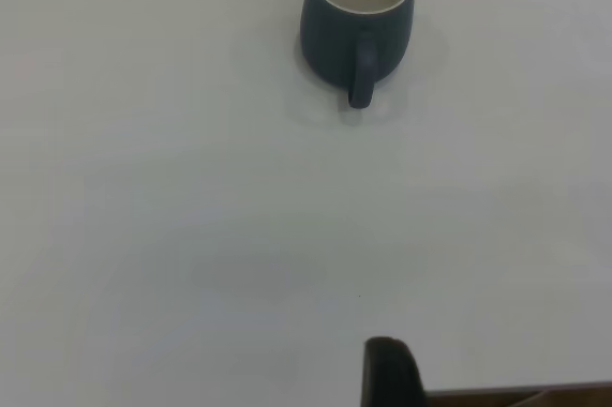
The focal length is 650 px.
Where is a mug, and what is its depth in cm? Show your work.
Location: (356, 23)
Opposite edges: (300, 39), (408, 39)
Apparent span = 408 - 300 = 108 px
Actual span ≈ 9.0 cm
Depth = focal length × actual span / apparent span = 650 × 9.0 / 108 = 54.2 cm
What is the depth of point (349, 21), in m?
0.49
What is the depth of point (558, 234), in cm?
51.7
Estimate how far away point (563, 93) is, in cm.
57.4
